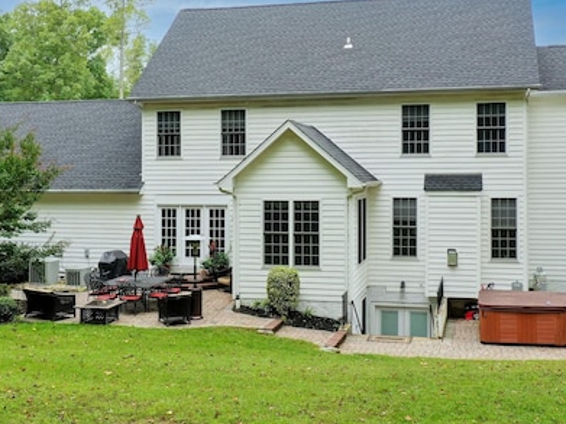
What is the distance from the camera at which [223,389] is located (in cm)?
900

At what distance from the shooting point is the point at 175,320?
14.4 metres

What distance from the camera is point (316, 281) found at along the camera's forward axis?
615 inches

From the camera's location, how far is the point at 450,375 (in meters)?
10.2

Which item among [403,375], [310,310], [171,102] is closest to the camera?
[403,375]

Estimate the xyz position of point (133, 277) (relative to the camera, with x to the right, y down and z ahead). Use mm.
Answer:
(-4440, 1931, 17180)

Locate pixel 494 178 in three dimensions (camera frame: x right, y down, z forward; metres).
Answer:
(6.44, -1.02, 17.16)

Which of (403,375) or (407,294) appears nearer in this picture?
(403,375)

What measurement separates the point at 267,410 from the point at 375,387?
212cm

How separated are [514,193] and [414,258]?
359 cm

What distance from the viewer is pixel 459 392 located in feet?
29.2

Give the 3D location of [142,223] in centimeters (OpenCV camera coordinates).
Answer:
(-453, 36, 1853)

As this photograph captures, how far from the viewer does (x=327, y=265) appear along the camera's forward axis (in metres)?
15.6

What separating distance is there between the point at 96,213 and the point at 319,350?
11.1 metres

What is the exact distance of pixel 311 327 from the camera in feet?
49.1

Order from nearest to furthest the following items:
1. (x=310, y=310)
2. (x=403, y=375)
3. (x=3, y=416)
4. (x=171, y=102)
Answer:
1. (x=3, y=416)
2. (x=403, y=375)
3. (x=310, y=310)
4. (x=171, y=102)

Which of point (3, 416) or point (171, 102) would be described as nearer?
point (3, 416)

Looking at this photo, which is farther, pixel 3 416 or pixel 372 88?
pixel 372 88

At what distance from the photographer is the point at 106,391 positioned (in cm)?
882

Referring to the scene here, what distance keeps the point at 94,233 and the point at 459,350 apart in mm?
13137

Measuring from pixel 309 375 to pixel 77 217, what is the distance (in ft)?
43.8

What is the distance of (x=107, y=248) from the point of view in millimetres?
20209

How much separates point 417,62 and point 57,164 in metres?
13.5
